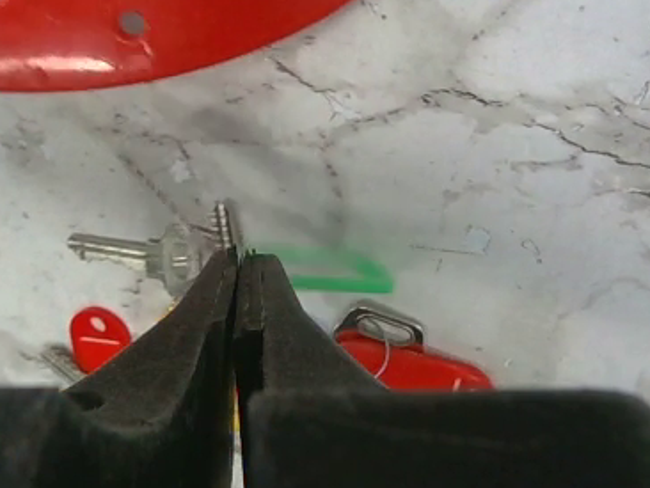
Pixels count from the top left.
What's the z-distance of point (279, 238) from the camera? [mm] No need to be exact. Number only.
196

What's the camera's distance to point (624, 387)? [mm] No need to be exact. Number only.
192

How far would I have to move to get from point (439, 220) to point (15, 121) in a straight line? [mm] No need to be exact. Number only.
127

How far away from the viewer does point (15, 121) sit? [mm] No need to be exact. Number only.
201

